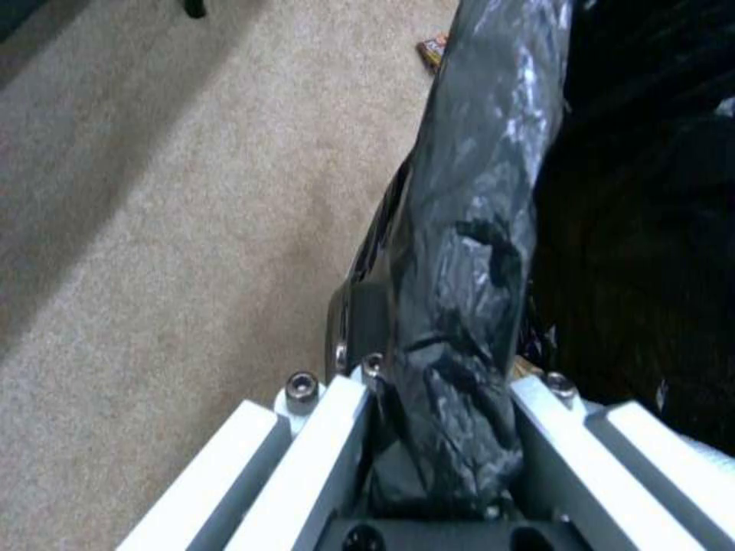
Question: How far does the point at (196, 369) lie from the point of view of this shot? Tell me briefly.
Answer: About 16.8 inches.

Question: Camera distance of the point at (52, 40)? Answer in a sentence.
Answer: That's 17.6 inches.

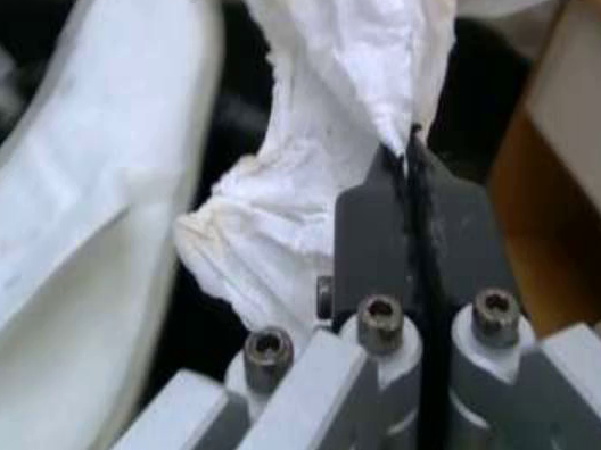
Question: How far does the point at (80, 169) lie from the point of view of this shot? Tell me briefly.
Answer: About 10.3 inches.

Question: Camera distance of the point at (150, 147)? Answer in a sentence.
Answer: That's 10.3 inches.

